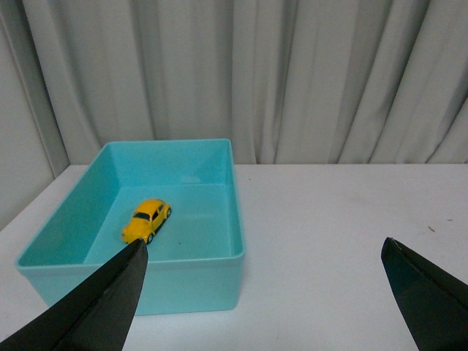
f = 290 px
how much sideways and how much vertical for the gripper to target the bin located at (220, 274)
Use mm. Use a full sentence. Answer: Aligning the claw with the bin located at (220, 274) in the gripper's frame takes 23 mm to the left and 172 mm down.
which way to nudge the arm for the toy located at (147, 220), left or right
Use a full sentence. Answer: Aligning the TCP with the toy located at (147, 220) requires a shift to the left.
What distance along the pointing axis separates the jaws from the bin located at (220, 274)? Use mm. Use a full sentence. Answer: The approach depth from the fingertips to the bin located at (220, 274) is about 140 mm.
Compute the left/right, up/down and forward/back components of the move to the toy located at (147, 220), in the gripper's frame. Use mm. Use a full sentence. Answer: It's 142 mm to the left, 211 mm down and 283 mm forward in the gripper's frame.
